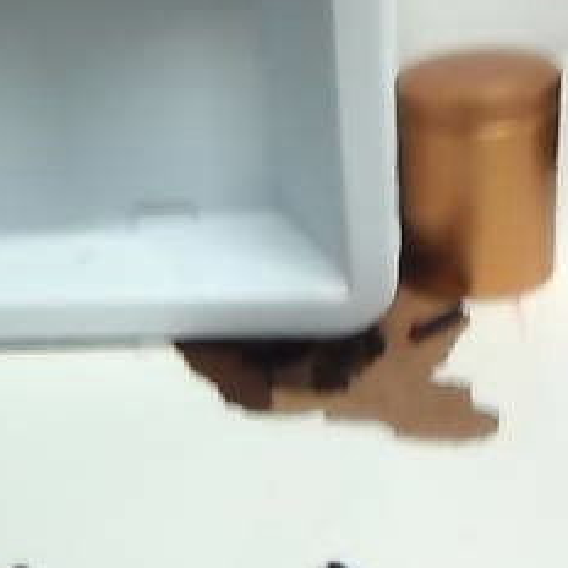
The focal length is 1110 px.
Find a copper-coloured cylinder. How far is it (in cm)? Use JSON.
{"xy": [478, 108], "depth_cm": 30.6}
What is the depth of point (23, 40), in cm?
33.5
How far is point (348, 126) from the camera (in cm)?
29.0
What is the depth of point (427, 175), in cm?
32.0
